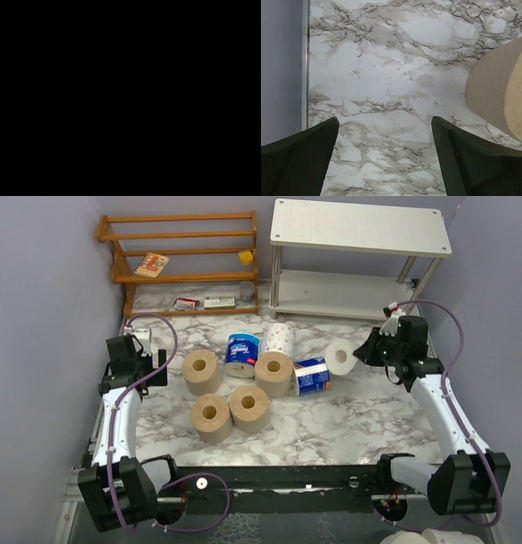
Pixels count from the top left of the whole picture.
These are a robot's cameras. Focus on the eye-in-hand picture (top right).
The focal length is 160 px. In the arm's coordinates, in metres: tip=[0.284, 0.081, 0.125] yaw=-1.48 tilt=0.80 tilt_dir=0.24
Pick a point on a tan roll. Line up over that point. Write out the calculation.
Tan roll: at (497, 93)
Spot straight below the gripper: (398, 105)
Error right in the image ~ 0.104 m
Error up in the image ~ 0.025 m
Image right, in the arm's axes = (cos(yaw), sin(yaw)) = (cos(-1.48), sin(-1.48)) = (0.091, -0.996)
Image up, in the arm's axes = (-sin(yaw), cos(yaw)) = (0.996, 0.091)
Move = error right * image right + error up * image up = 0.104 * (0.091, -0.996) + 0.025 * (0.996, 0.091) = (0.034, -0.101) m
Goal = tip + move = (0.284, 0.081) + (0.034, -0.101) = (0.318, -0.020) m
Distance to move = sqrt(0.034**2 + (-0.101)**2) = 0.107 m
Lined up to begin with (within 0.02 m)? 0.107 >= 0.02, so no
